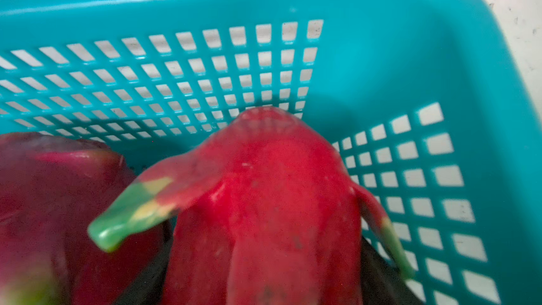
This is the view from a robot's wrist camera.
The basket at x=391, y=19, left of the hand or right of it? right
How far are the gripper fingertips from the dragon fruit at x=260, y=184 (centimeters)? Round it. 4 centimeters
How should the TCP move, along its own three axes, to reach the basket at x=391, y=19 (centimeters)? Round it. right by 5 centimeters, up by 8 centimeters, forward by 2 centimeters
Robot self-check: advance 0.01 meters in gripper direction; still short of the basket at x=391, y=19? yes
